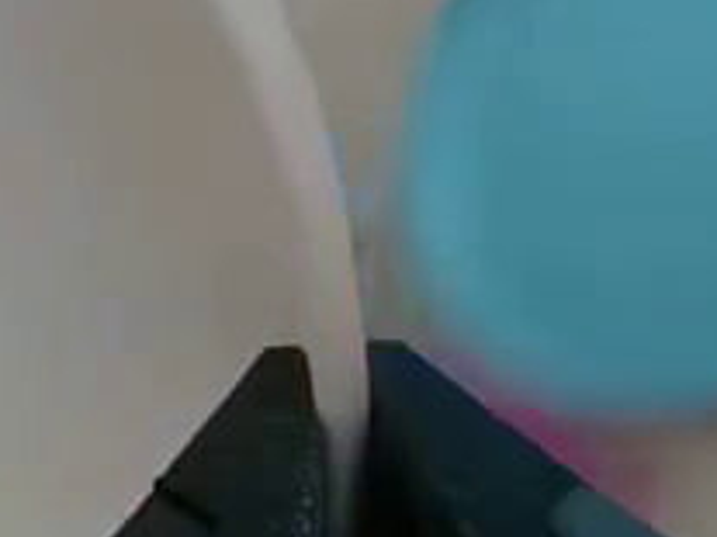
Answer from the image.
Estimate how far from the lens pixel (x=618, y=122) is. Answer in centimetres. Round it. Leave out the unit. 36
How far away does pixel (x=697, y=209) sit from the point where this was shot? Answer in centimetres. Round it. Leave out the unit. 33
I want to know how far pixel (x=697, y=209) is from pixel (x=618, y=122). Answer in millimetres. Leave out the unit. 41
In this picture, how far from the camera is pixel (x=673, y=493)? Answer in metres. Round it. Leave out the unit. 0.31
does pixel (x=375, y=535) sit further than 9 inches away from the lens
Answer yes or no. no
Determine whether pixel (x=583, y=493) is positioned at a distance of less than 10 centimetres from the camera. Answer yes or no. yes
